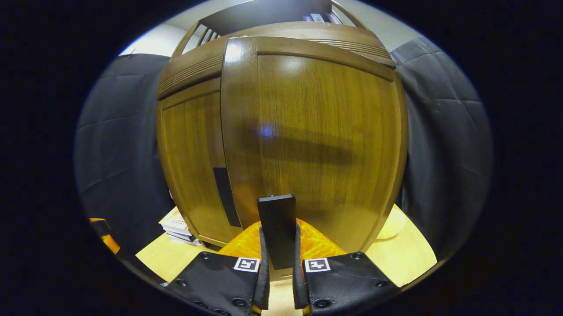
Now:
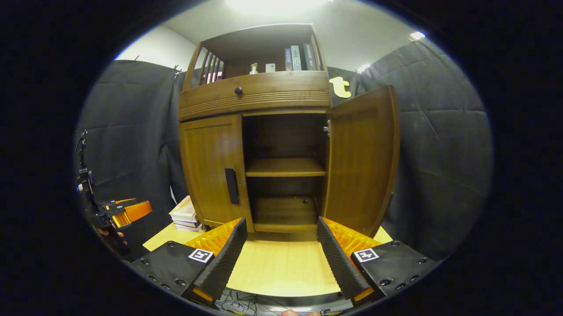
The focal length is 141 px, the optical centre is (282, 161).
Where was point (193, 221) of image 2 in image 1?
[187, 234]
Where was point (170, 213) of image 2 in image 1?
[161, 222]
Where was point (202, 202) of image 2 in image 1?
[191, 211]
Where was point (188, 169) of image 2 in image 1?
[168, 168]
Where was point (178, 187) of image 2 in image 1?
hidden
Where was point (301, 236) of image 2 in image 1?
hidden
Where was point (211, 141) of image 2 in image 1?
[194, 121]
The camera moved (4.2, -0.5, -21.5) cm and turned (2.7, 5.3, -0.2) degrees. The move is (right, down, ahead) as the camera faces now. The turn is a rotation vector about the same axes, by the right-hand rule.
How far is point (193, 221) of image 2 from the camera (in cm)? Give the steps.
Match in image 1: (187, 234)
Lens distortion: too large to triangulate
Depth ~ 55.7 cm
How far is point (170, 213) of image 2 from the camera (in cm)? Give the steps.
Match in image 1: (161, 222)
Lens distortion: too large to triangulate
Depth ~ 53.1 cm
